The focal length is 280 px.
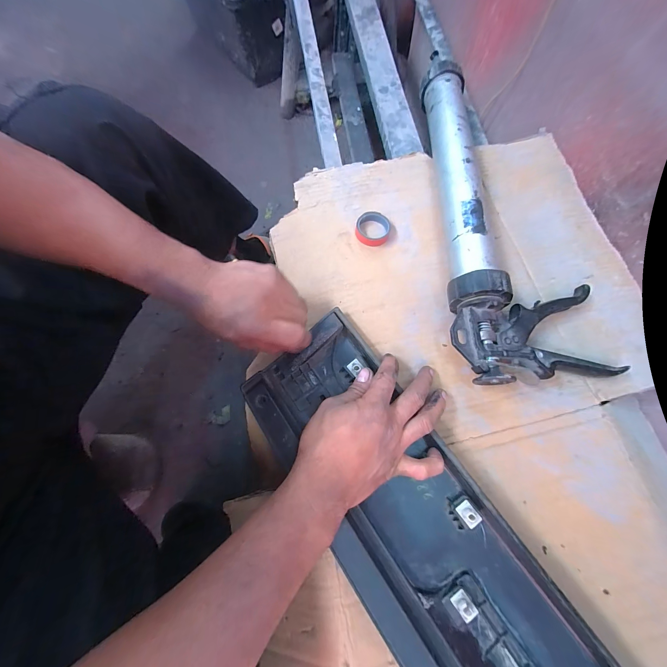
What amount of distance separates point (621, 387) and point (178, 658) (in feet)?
1.532

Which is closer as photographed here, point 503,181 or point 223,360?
point 503,181

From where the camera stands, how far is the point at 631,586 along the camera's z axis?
261mm

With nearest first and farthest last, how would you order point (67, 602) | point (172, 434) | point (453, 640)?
1. point (453, 640)
2. point (67, 602)
3. point (172, 434)

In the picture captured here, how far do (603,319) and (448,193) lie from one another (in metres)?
0.255

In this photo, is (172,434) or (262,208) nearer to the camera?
(172,434)

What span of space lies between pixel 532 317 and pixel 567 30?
483 mm

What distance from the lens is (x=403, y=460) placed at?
25.9 cm

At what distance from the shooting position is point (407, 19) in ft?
2.740

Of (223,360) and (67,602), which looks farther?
(223,360)

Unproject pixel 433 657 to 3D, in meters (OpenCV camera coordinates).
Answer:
(0.078, 0.254, 0.220)

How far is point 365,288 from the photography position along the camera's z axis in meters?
0.356

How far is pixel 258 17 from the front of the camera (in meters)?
0.895

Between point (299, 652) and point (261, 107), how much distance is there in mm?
1353

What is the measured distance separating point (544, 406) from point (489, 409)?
6.2 cm

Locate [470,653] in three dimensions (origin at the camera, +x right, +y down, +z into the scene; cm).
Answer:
(11.2, 26.1, 22.8)

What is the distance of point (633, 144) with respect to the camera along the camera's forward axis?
0.369 m

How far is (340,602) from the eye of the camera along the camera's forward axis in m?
0.247

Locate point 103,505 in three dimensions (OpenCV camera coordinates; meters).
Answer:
(-0.261, 0.196, 0.318)

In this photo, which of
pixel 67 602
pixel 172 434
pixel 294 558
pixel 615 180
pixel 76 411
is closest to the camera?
pixel 294 558

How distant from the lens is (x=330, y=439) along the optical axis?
23.2 cm

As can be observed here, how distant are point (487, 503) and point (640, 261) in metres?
0.387

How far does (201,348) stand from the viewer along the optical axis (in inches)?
26.99
